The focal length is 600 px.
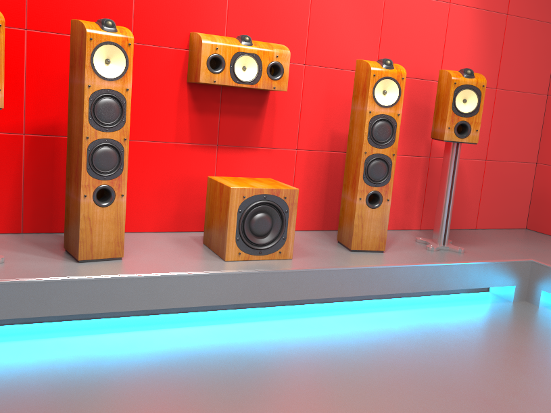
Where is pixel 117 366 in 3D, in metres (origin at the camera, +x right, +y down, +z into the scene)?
(-0.59, 0.59, 2.24)

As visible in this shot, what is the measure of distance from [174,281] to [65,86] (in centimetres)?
118

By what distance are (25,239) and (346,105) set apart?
1.97m

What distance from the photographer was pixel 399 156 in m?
3.91

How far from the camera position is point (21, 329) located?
2.50 m

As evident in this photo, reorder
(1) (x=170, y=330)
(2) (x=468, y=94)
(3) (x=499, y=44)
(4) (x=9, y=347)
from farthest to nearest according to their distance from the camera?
(3) (x=499, y=44)
(2) (x=468, y=94)
(1) (x=170, y=330)
(4) (x=9, y=347)

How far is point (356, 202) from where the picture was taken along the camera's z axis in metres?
3.23

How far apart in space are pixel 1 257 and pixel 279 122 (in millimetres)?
1679

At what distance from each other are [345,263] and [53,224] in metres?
1.51

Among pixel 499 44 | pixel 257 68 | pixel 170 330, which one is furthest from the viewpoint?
pixel 499 44

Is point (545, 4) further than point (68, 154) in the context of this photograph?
Yes

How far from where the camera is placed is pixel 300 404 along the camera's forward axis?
207 centimetres

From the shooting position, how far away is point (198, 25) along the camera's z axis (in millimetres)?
3209

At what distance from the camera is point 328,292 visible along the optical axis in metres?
2.93

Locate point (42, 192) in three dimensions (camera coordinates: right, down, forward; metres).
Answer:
(-1.17, -0.07, 3.05)

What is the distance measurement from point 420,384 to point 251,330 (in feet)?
2.56

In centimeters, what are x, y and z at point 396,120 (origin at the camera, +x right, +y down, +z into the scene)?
(65, -46, 320)

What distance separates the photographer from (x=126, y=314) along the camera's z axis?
2.74 metres

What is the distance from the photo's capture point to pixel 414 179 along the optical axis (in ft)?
13.1

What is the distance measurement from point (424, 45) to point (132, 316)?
8.11ft

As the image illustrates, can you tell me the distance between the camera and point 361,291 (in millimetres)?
3009

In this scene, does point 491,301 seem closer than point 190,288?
No

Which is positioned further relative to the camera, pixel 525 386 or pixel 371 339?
pixel 371 339
